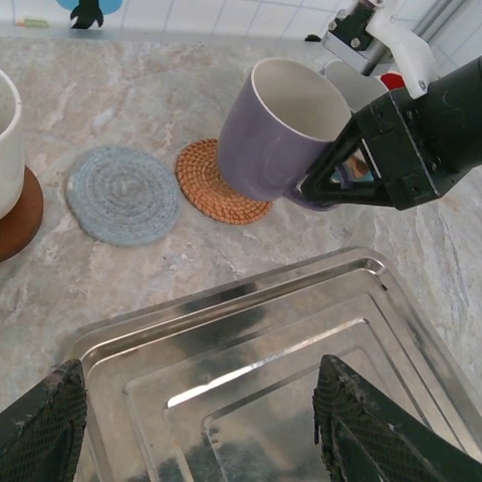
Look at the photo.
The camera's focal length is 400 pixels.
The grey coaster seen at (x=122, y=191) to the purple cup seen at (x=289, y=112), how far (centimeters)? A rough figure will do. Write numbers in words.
seventeen centimetres

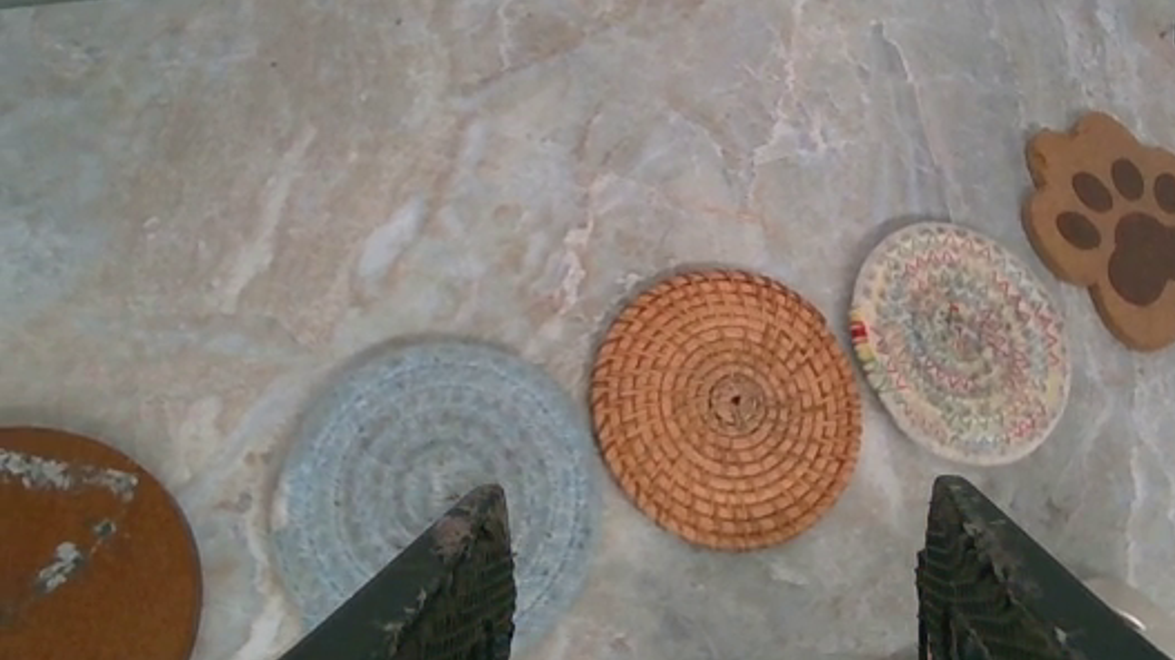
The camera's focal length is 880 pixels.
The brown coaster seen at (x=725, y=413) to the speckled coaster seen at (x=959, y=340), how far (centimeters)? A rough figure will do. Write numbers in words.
eleven centimetres

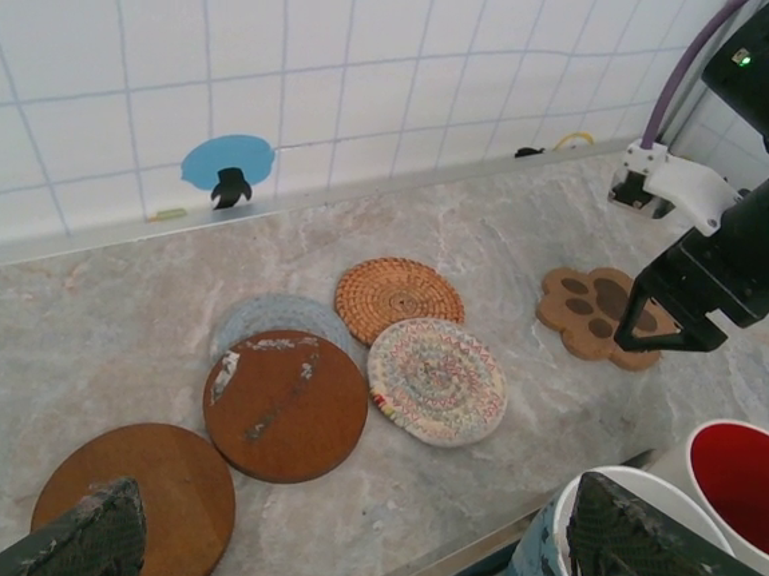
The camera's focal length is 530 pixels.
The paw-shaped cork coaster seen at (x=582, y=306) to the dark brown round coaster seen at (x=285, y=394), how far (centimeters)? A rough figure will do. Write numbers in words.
twenty-eight centimetres

